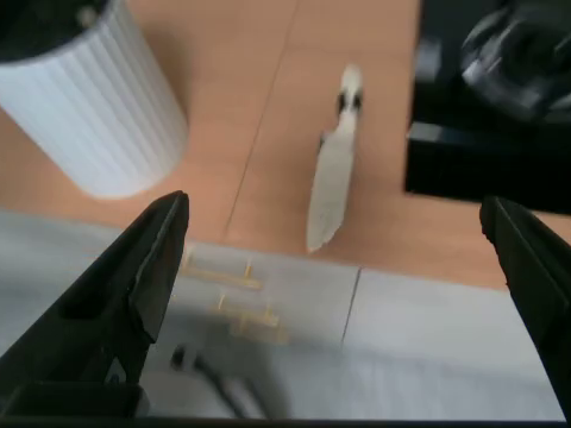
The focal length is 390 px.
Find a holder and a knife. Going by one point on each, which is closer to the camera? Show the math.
Holder: at (66, 96), depth ≈ 31.6 cm
Knife: at (332, 178), depth ≈ 46.2 cm
Compare the depths: 31.6 < 46.2
Answer: holder
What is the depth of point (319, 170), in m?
0.473
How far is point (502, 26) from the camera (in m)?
0.572
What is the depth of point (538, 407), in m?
1.038
